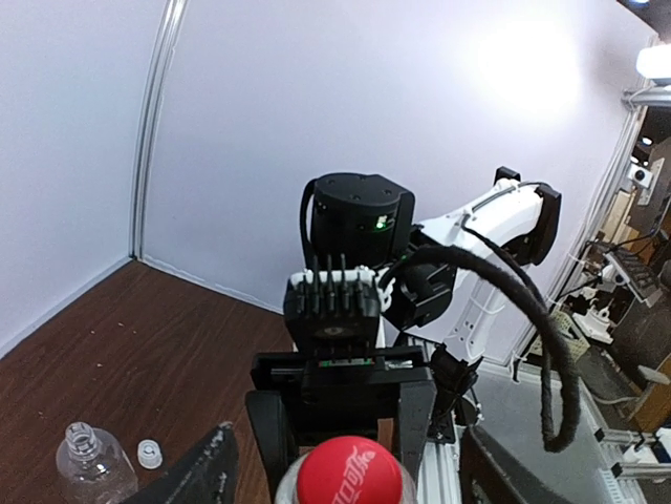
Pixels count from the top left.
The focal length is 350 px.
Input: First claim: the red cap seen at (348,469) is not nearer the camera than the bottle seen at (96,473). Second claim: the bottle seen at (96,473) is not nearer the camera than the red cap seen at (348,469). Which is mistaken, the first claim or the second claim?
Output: the first claim
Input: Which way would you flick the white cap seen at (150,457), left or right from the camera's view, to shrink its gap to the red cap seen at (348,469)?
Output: right
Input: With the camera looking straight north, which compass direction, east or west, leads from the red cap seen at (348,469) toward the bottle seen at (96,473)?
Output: west
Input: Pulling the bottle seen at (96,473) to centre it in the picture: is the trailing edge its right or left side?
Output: left
